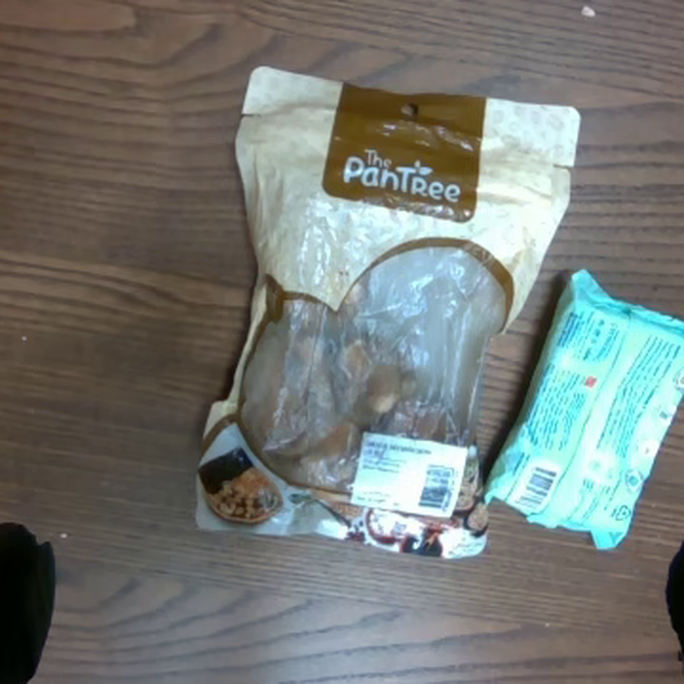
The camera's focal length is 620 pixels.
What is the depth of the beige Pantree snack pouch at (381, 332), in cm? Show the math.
True size ≈ 21.6 cm
Opposite edges: (355, 538), (412, 95)
Apparent size = √((412 − 355)² + (538 − 95)²) = 447 px
Depth = focal length × true size / apparent size = 620 × 21.6 / 447 = 30.0 cm
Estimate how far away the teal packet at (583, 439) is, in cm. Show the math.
True size ≈ 11.7 cm
Opposite edges: (546, 526), (640, 307)
Apparent size = √((640 − 546)² + (526 − 307)²) = 238 px
Depth = focal length × true size / apparent size = 620 × 11.7 / 238 = 30.5 cm
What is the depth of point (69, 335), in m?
0.31
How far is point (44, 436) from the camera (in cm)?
31.8
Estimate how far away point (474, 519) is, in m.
0.30
